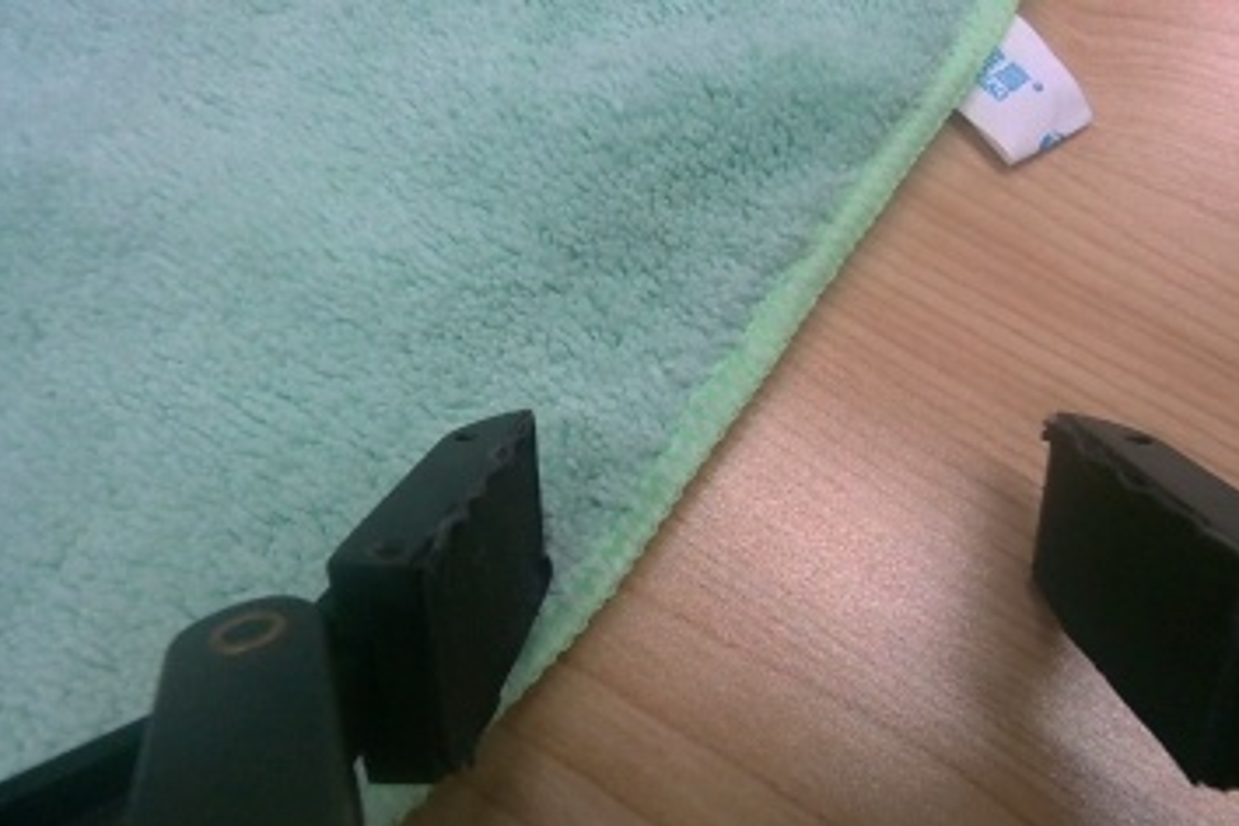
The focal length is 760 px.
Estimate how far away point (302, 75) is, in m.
0.124
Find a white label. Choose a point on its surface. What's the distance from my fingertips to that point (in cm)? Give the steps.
Where the fingertips would meet: pixel (786, 463), depth ≈ 11.2 cm
White label: pixel (1027, 92), depth ≈ 13.5 cm
Forward = object depth − fingertip depth = 13.5 − 11.2 = 2.3 cm
Right of the fingertips ≈ 4.5 cm
Down from the fingertips ≈ -6.5 cm
Distance = √(forward² + right² + down²) = √(2.3² + 4.5² + (-6.5)²) = 8.2 cm
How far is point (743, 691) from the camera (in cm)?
10.0
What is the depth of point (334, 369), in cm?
10.0
